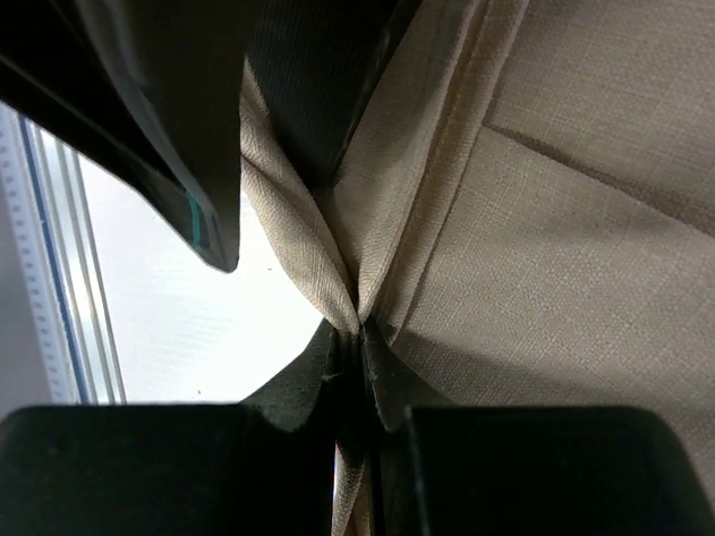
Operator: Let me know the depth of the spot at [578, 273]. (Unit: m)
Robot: 0.110 m
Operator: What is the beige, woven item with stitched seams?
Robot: a piece of fabric
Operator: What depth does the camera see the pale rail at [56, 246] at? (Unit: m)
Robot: 0.311 m
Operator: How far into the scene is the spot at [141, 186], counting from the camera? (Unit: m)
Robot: 0.105 m
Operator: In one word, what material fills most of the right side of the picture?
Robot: Cloth
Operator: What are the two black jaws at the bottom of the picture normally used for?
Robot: They are used for gripping and holding things.
